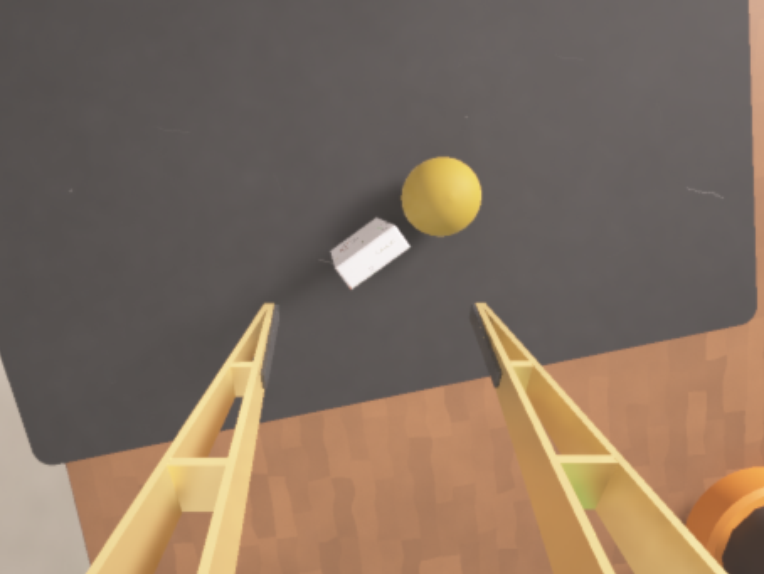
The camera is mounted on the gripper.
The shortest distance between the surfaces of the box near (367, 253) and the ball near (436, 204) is 12 mm.
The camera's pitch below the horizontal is 76 deg.
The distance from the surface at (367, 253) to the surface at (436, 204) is 48 mm.
